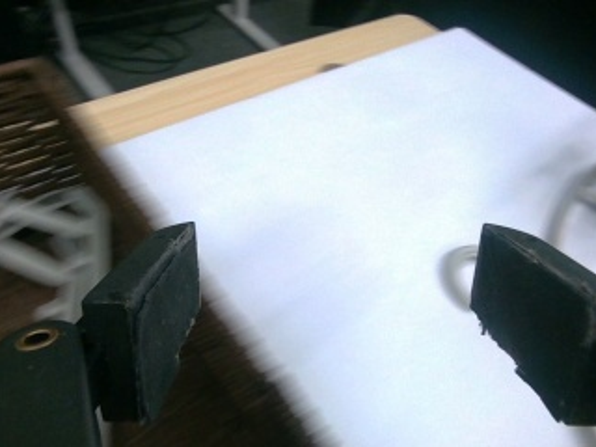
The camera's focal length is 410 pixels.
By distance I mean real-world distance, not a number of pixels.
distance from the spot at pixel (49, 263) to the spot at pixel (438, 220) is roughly 31.7 cm
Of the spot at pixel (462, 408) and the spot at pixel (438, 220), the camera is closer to the spot at pixel (462, 408).
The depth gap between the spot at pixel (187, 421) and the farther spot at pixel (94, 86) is 122.0 cm.
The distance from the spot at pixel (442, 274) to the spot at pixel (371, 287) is 6.6 cm.
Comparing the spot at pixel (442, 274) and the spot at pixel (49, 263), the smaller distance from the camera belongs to the spot at pixel (49, 263).
